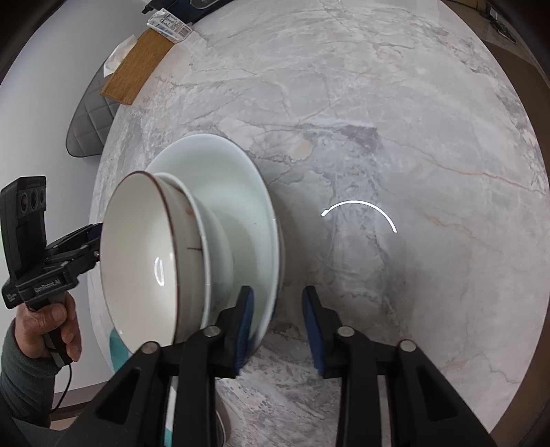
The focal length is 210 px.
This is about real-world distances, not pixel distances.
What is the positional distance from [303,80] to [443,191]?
0.504ft

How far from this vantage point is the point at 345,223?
0.143 metres

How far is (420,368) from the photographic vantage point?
2.01 inches

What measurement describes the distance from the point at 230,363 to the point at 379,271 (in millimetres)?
110

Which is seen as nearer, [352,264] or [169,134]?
[352,264]

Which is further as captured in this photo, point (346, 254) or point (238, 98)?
point (238, 98)

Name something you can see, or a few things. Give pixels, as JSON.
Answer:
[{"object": "plates", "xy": [240, 206]}, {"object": "grey chair", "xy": [89, 127]}, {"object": "bowl", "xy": [144, 258]}]

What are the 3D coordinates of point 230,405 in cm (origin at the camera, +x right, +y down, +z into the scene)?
(-5.1, 19.7, 18.6)

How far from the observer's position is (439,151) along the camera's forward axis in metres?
0.109

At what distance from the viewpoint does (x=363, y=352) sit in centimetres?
6.3

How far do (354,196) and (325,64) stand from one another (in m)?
0.141

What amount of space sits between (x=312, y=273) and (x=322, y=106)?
0.455 ft

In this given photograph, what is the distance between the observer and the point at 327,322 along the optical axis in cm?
8.4

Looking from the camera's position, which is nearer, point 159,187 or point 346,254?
point 159,187

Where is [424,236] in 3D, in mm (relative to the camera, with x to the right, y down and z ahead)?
(99, -1, 115)

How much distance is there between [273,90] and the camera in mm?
170

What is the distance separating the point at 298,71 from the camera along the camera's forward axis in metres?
0.160

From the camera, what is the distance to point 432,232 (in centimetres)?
11.2
